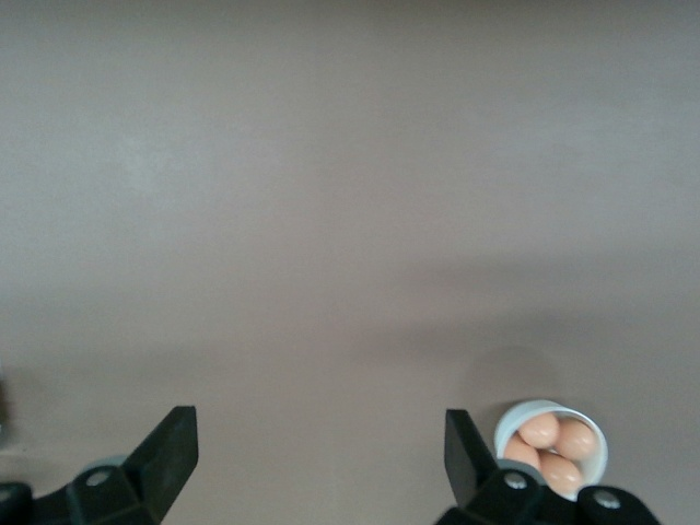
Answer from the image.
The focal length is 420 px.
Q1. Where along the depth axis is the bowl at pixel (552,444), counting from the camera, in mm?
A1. ~464 mm

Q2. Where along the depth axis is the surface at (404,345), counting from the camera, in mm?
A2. ~484 mm

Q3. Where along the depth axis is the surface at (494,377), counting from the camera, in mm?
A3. ~490 mm

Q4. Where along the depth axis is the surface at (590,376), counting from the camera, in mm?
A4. ~492 mm

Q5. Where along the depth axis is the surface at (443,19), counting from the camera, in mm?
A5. ~436 mm

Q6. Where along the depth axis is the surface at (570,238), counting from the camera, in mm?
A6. ~470 mm

